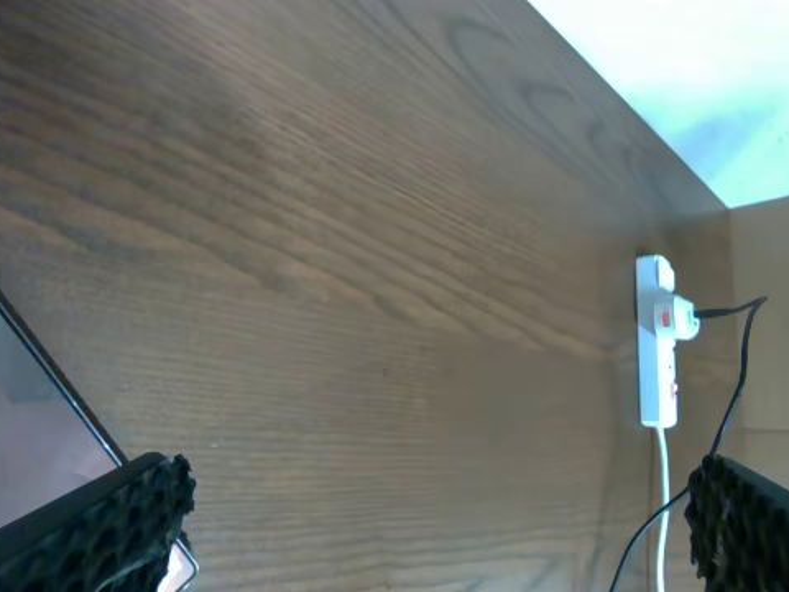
forward fingertip travel left to the phone located at 10,441 - 8.1cm
fingertip-to-phone located at 10,441 lateral offset - left by 15.8cm
